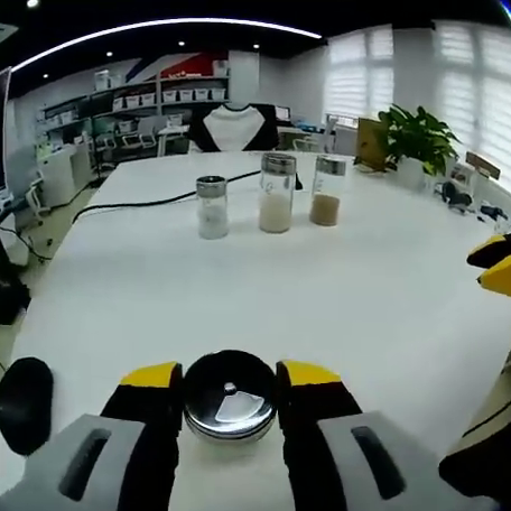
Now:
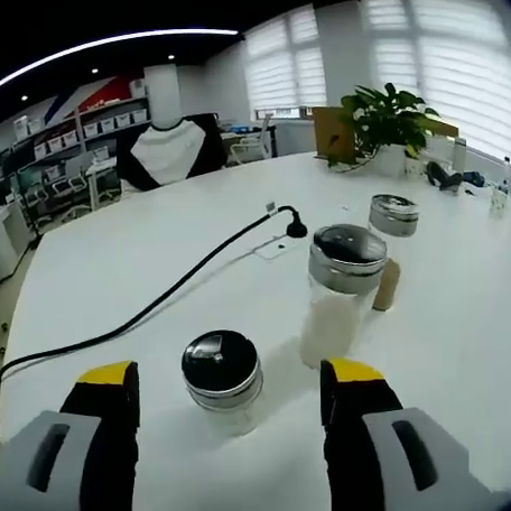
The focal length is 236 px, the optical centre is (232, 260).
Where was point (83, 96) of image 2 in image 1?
[166, 64]
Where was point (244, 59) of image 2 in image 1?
[325, 64]
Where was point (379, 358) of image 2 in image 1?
[304, 238]
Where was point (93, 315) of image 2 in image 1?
[154, 197]
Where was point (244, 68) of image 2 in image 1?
[323, 72]
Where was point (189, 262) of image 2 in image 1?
hidden
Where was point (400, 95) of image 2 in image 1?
[427, 118]
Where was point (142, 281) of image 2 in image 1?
[190, 189]
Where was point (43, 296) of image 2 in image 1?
[119, 189]
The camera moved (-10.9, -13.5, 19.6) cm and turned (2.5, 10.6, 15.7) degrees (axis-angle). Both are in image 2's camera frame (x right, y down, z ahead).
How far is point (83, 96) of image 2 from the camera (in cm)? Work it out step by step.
Same point in image 1: (166, 64)
Lens distortion: too large to triangulate
Depth by eye ≈ 301.0 cm
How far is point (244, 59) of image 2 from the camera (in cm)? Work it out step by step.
Same point in image 1: (325, 64)
Lens distortion: too large to triangulate
Depth by eye ≈ 293.8 cm
